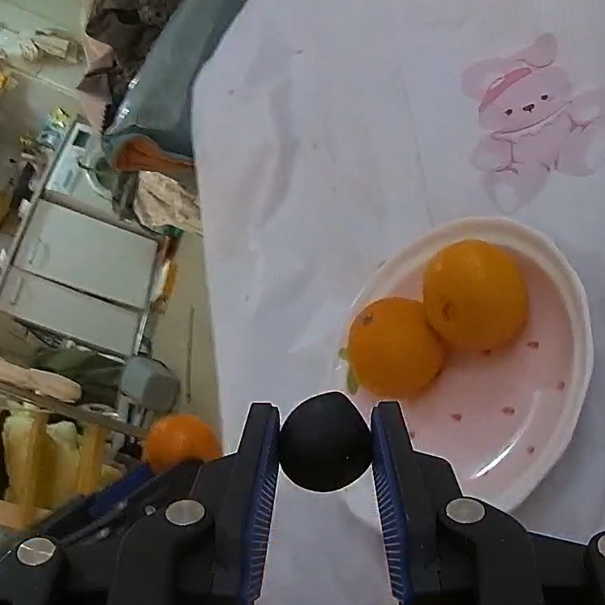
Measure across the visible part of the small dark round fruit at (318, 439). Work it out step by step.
Actual span ≈ 2.3 cm
Edges: (296, 407), (350, 483)
Span in pixels = √((350 - 296)² + (483 - 407)²) = 93 px
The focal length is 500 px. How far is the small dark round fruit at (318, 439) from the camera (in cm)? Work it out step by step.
Distance from the camera = focal length · actual span / span in pixels = 500 · 2.3 / 93 = 12.4 cm
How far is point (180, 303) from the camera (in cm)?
225.8
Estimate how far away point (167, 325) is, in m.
2.281
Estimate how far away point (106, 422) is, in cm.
139.8
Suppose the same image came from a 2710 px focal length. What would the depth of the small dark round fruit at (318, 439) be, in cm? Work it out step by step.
Distance from the camera = focal length · actual span / span in pixels = 2710 · 2.3 / 93 = 67.0 cm
